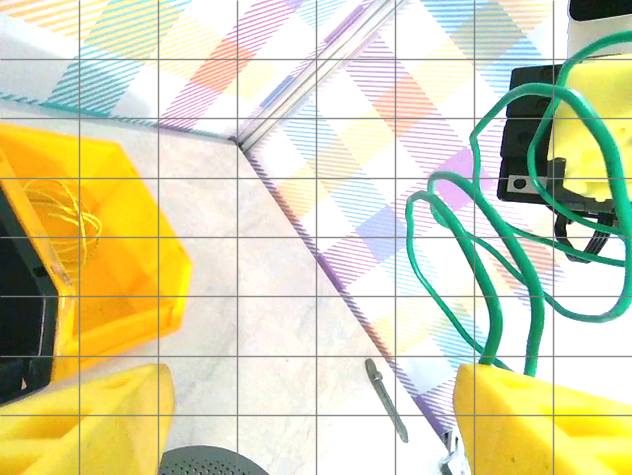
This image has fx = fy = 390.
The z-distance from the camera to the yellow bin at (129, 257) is 362 mm.
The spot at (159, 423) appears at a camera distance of 87 mm.
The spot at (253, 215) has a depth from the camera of 660 mm.
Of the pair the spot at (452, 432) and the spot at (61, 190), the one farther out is the spot at (452, 432).
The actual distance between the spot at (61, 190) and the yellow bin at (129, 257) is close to 82 mm.
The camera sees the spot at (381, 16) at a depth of 702 mm.
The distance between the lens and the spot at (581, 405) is 70 mm.
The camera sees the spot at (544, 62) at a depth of 645 mm.
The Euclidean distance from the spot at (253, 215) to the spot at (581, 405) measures 612 mm.
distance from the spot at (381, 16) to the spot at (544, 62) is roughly 291 mm
